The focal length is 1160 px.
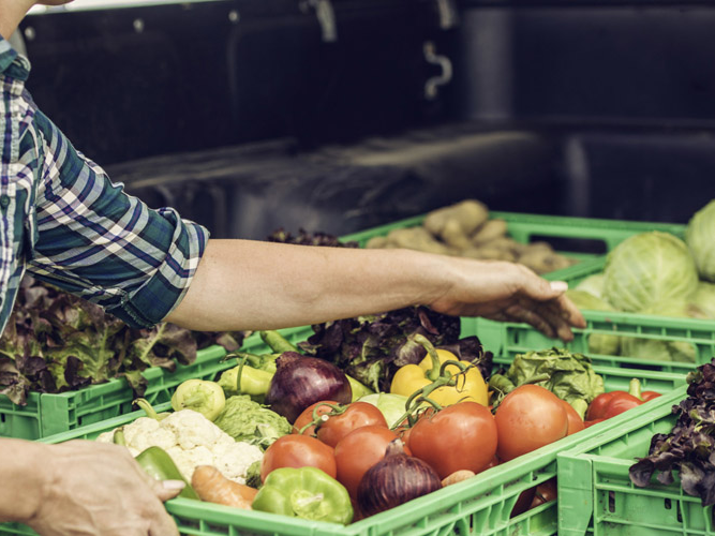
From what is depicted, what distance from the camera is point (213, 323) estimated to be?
93.8 inches

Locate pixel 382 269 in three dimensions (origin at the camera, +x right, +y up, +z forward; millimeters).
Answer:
(54, -4, 2548)

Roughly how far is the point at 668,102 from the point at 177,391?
9.64ft

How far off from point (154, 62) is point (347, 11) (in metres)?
1.02

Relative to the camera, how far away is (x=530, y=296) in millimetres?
2851

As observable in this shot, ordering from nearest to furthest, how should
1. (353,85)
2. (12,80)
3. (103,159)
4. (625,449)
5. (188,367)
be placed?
1. (12,80)
2. (625,449)
3. (188,367)
4. (103,159)
5. (353,85)

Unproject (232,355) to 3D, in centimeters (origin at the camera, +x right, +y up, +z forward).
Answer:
(-30, -21, 280)

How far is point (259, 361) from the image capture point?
9.23 feet

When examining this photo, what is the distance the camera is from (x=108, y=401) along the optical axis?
2657mm

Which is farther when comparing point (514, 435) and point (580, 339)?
point (580, 339)

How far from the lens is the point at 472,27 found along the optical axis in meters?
5.10

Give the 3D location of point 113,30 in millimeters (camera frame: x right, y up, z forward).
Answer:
(-766, 744, 3638)

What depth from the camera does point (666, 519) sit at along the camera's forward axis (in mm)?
2026

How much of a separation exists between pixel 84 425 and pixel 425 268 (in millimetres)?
846

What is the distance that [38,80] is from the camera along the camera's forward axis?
3.40 metres

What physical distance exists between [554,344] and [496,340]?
0.51ft

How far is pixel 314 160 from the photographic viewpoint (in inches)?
170

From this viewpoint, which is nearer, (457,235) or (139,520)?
(139,520)

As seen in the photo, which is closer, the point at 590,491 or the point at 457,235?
the point at 590,491

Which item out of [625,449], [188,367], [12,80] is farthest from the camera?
[188,367]

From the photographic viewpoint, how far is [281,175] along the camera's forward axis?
4.05 m

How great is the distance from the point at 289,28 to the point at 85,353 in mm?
1942

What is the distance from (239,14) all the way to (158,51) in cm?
40
